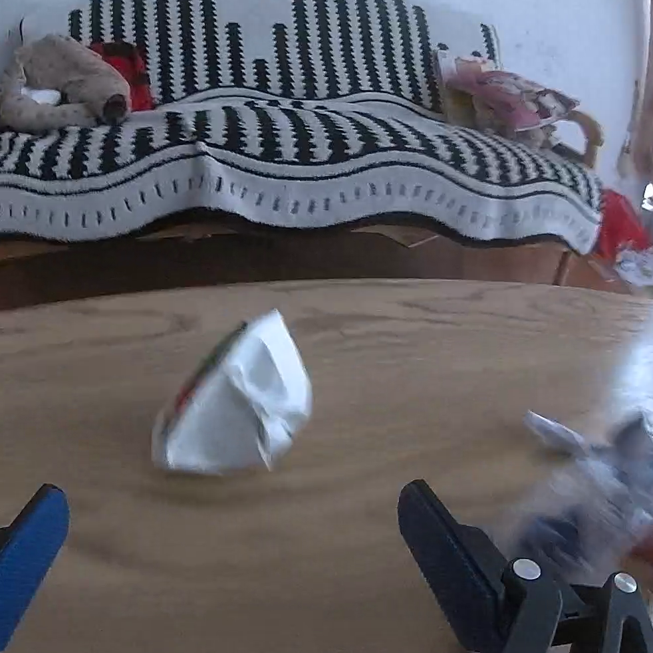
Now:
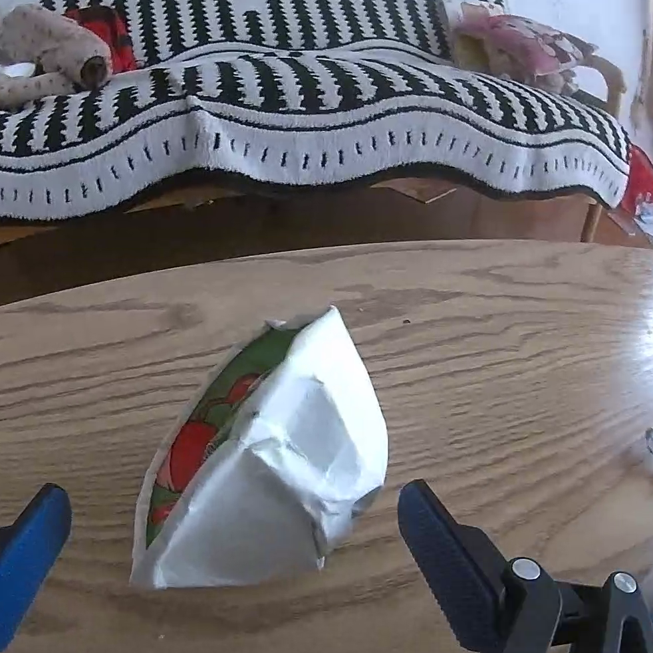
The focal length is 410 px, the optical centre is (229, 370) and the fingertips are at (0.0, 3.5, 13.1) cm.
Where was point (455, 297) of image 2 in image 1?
[393, 323]
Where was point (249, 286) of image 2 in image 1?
[236, 310]
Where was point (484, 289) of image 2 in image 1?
[415, 317]
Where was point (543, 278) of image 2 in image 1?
[467, 310]
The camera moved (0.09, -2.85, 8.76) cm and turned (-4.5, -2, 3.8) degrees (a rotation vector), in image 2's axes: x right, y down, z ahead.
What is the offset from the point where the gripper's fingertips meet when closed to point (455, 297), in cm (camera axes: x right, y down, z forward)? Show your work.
In image 1: (393, 323)
Lens distortion: too large to triangulate
Depth ≈ 19.5 cm
Right of the camera ≈ 12.2 cm
Down from the camera ≈ -4.0 cm
From the fingertips = (right, down, depth) - fingertips = (12.2, -4.0, 19.5) - (0.0, 3.5, 13.1) = (12.2, -7.5, 6.4) cm
Would closing now pinch that exact spot? no
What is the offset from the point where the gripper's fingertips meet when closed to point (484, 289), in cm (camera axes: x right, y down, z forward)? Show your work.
In image 1: (415, 317)
Lens distortion: too large to triangulate
Depth ≈ 19.8 cm
Right of the camera ≈ 14.6 cm
Down from the camera ≈ -4.6 cm
From the fingertips = (right, down, depth) - fingertips = (14.6, -4.6, 19.8) - (0.0, 3.5, 13.1) = (14.6, -8.1, 6.7) cm
Would closing now pinch that exact spot? no
